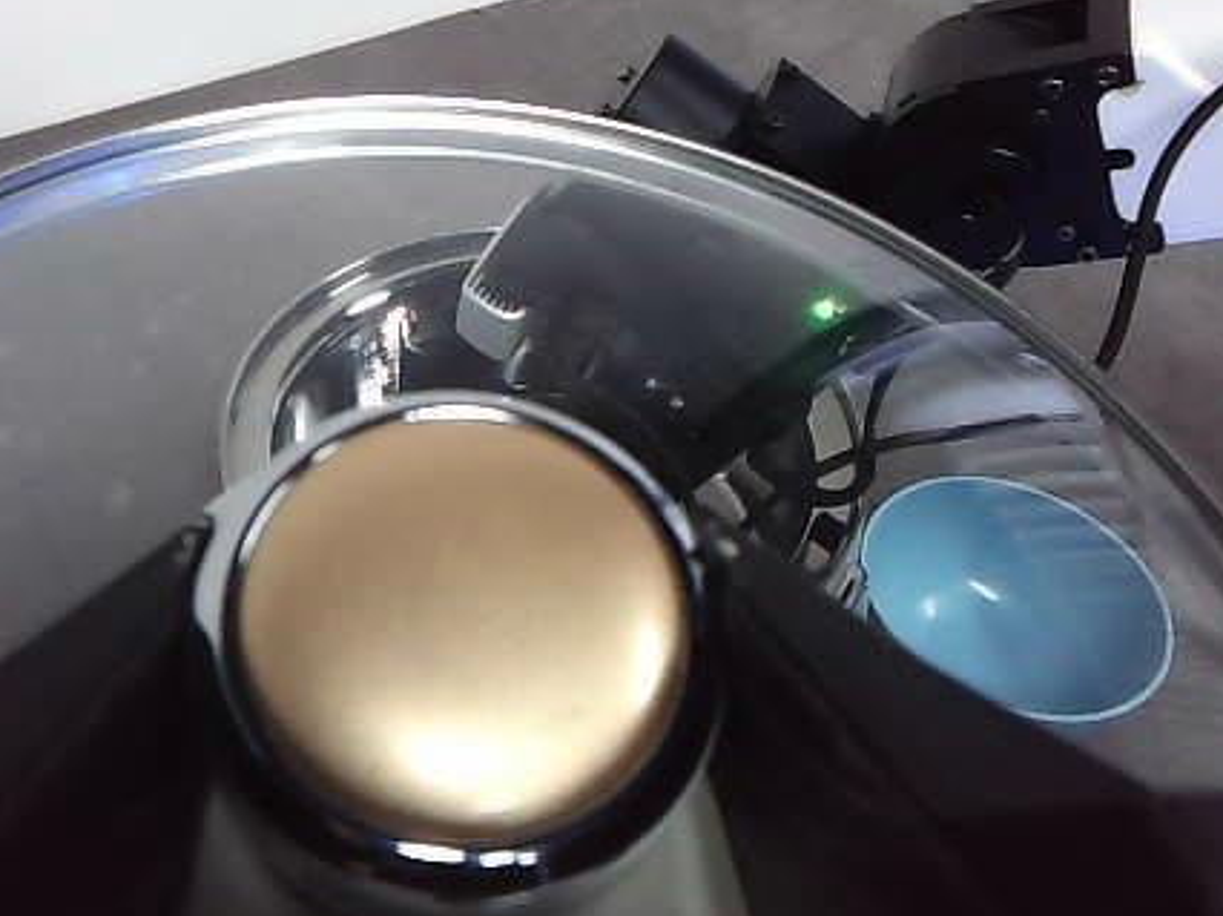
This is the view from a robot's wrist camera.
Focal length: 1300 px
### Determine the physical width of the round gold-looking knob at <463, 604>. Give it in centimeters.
4

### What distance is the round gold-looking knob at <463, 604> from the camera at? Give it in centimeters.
10

